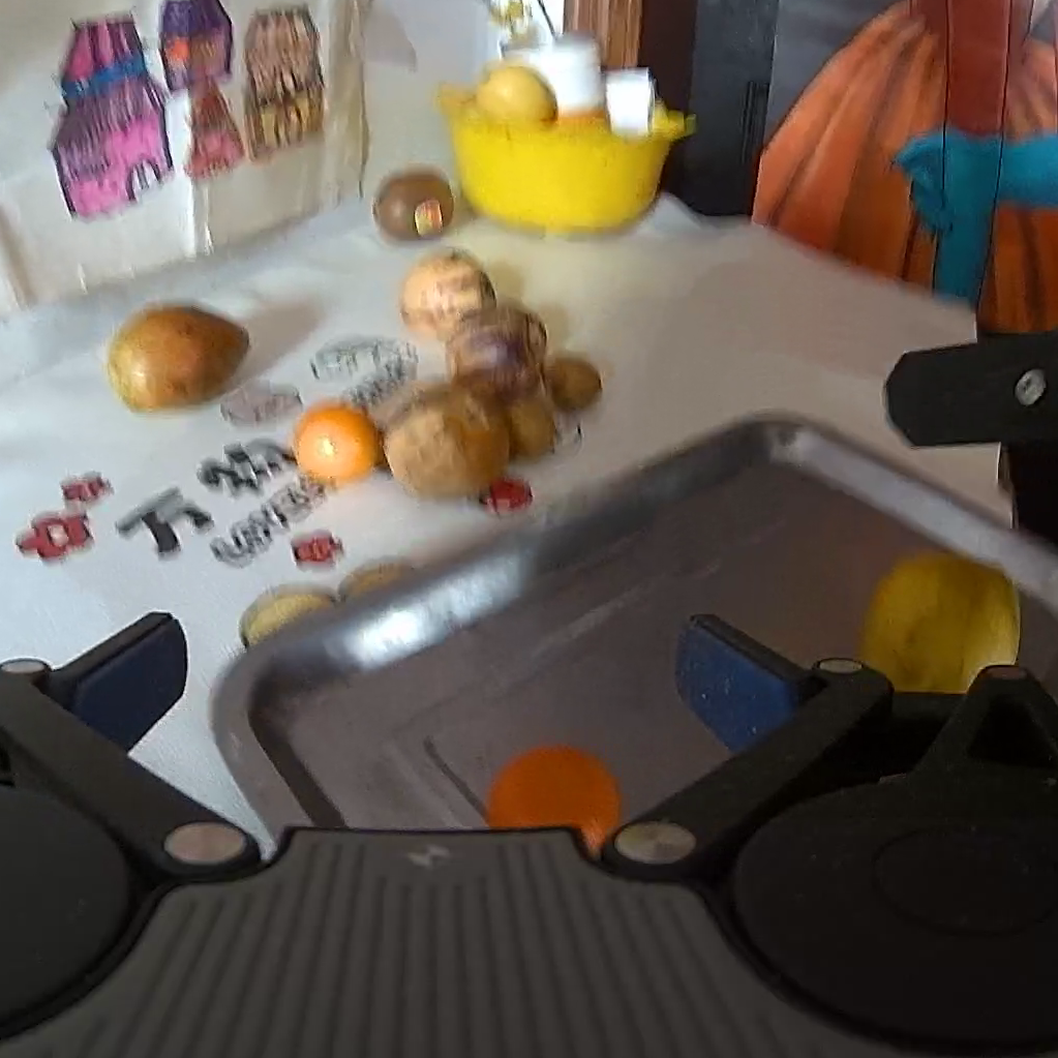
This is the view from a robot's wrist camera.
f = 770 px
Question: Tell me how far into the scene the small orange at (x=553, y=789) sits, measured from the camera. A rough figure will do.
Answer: 17 centimeters

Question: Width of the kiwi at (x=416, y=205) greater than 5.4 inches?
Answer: No

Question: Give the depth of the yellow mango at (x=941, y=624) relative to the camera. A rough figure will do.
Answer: 18 centimeters

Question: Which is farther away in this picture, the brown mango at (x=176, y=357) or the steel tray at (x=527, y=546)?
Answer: The brown mango

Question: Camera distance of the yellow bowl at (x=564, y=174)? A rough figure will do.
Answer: 55 centimeters

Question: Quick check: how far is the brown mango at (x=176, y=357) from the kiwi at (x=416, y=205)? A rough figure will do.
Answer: 28 centimeters

